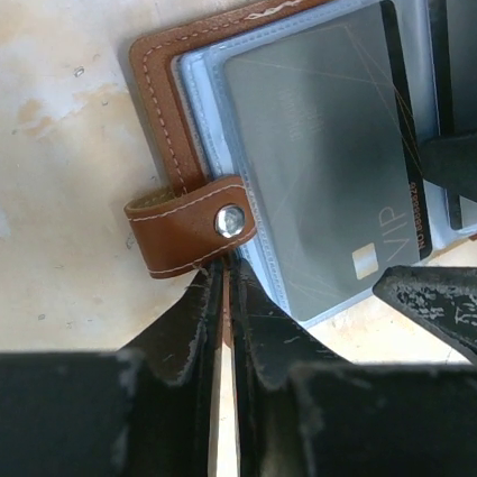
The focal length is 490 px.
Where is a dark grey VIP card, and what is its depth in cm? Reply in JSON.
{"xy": [311, 90], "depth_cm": 13.6}
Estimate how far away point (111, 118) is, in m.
0.13
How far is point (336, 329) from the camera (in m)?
0.18
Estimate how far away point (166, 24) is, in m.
0.13
